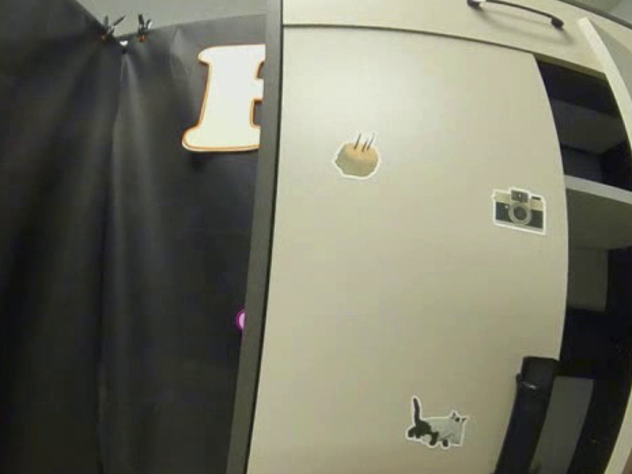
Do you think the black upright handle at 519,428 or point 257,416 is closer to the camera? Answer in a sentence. Between the black upright handle at 519,428 and point 257,416, the one more in the foreground is the black upright handle at 519,428.
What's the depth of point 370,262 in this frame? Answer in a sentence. The estimated depth of point 370,262 from the camera is 33.3 cm.
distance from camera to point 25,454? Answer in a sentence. From the lens, point 25,454 is about 49.5 cm away.
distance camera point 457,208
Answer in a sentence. Looking through the camera, point 457,208 is about 33.9 cm away.
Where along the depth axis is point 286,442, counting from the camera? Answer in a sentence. Point 286,442 lies at roughly 30.9 cm from the camera.
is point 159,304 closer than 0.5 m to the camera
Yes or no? no
